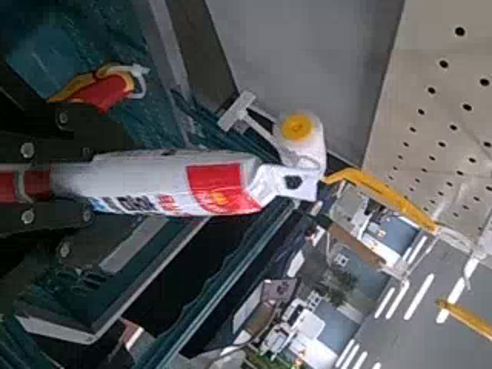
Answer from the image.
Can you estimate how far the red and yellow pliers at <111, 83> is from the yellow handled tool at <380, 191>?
Just about 24.3 cm.
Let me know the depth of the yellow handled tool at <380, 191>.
Depth: 29.4 cm.
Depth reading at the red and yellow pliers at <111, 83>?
About 26.9 cm from the camera.
